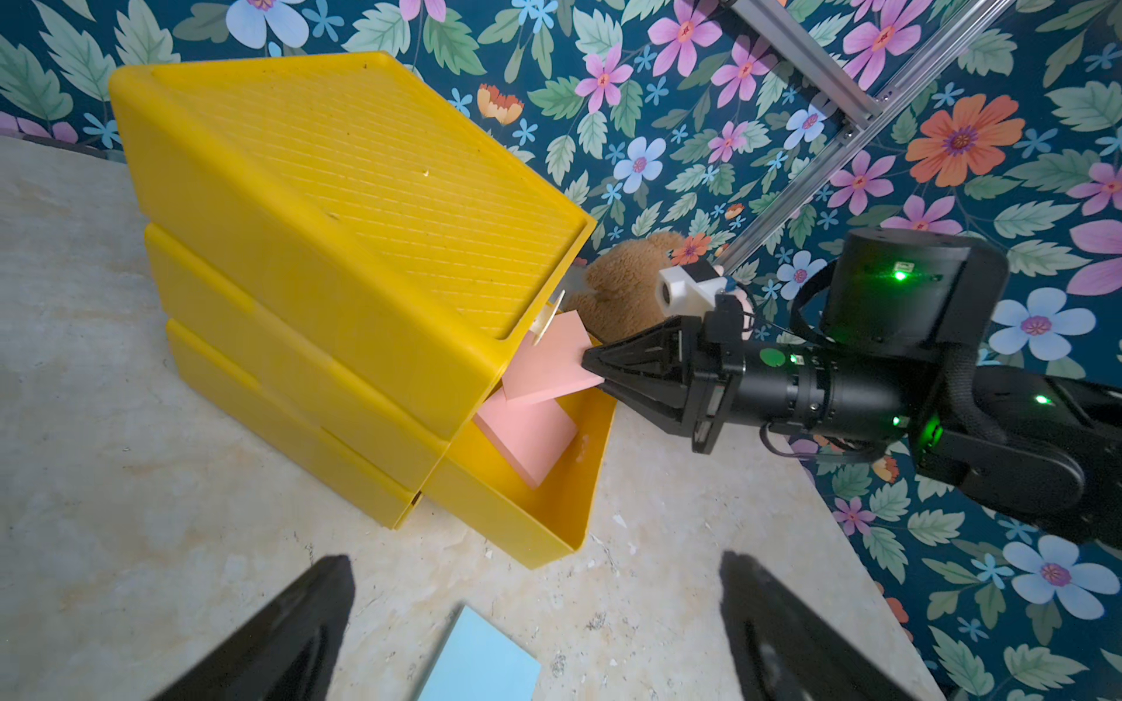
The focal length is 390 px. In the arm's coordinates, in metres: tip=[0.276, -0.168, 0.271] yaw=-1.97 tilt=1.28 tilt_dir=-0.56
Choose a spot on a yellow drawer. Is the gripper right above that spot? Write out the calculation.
Yellow drawer: at (220, 381)
Where the gripper would land: (358, 694)
Offset right in the image ~ -0.150 m
Offset up in the image ~ 0.149 m
Image right, in the arm's axes = (cos(yaw), sin(yaw)) = (cos(-1.97), sin(-1.97)) = (-0.389, -0.921)
Image up, in the arm's axes = (-sin(yaw), cos(yaw)) = (0.921, -0.389)
Move = offset right * image right + offset up * image up = -0.150 * (-0.389, -0.921) + 0.149 * (0.921, -0.389) = (0.196, 0.080) m
Goal = tip + move = (0.276, -0.168) + (0.196, 0.080) = (0.472, -0.088) m
Distance to move = sqrt(0.196**2 + 0.080**2) = 0.212 m
Lined up (within 0.02 m)? 0.212 >= 0.02, so no
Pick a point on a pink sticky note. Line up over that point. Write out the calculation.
Pink sticky note: at (532, 431)
Where the gripper would land: (358, 694)
Offset right in the image ~ 0.077 m
Offset up in the image ~ 0.158 m
Image right, in the arm's axes = (cos(yaw), sin(yaw)) = (cos(-1.97), sin(-1.97)) = (-0.389, -0.921)
Image up, in the arm's axes = (-sin(yaw), cos(yaw)) = (0.921, -0.389)
Move = offset right * image right + offset up * image up = 0.077 * (-0.389, -0.921) + 0.158 * (0.921, -0.389) = (0.116, -0.132) m
Goal = tip + move = (0.276, -0.168) + (0.116, -0.132) = (0.392, -0.300) m
Distance to move = sqrt(0.116**2 + (-0.132)**2) = 0.176 m
Lined up already (within 0.02 m)? 0.176 >= 0.02, so no
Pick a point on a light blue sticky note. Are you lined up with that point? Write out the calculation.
Light blue sticky note: at (481, 670)
Where the gripper would land: (358, 694)
Offset right in the image ~ 0.081 m
Offset up in the image ~ 0.016 m
Image right, in the arm's axes = (cos(yaw), sin(yaw)) = (cos(-1.97), sin(-1.97)) = (-0.389, -0.921)
Image up, in the arm's axes = (-sin(yaw), cos(yaw)) = (0.921, -0.389)
Move = offset right * image right + offset up * image up = 0.081 * (-0.389, -0.921) + 0.016 * (0.921, -0.389) = (-0.017, -0.081) m
Goal = tip + move = (0.276, -0.168) + (-0.017, -0.081) = (0.259, -0.249) m
Distance to move = sqrt((-0.017)**2 + (-0.081)**2) = 0.083 m
Lined up (within 0.02 m)? 0.083 >= 0.02, so no
